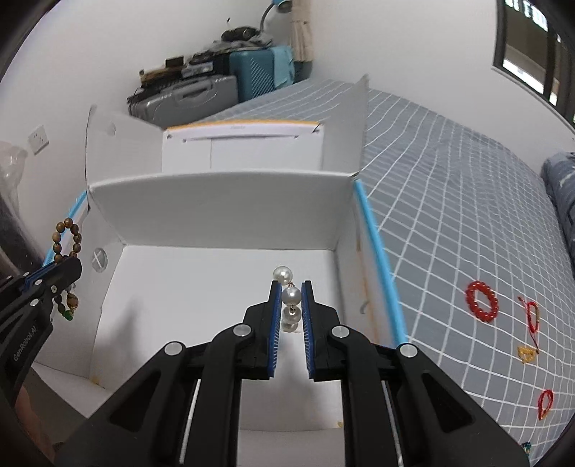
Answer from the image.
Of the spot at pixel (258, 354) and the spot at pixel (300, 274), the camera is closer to the spot at pixel (258, 354).
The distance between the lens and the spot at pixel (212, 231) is 26.1 cm.
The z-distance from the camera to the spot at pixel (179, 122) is 66.9 cm.
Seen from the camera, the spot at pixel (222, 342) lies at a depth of 6.7 cm.
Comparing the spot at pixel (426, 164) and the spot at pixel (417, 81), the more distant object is the spot at pixel (417, 81).
